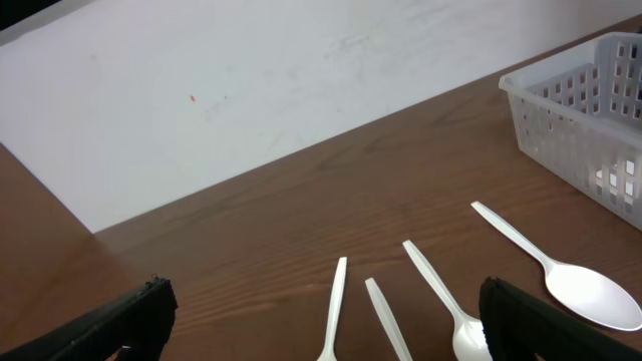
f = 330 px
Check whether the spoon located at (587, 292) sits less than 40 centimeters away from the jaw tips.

yes

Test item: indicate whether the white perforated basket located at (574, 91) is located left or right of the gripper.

Going by the photo, right.

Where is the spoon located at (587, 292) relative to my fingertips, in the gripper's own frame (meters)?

Shift 0.180 meters right, 0.092 meters down and 0.093 meters forward.

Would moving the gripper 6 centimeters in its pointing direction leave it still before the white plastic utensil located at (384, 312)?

yes

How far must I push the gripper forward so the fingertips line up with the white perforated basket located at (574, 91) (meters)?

Roughly 0.289 meters ahead of the tips.

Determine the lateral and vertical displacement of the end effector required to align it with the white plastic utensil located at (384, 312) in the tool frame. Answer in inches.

You'd move 2.1 inches right and 5.8 inches down.

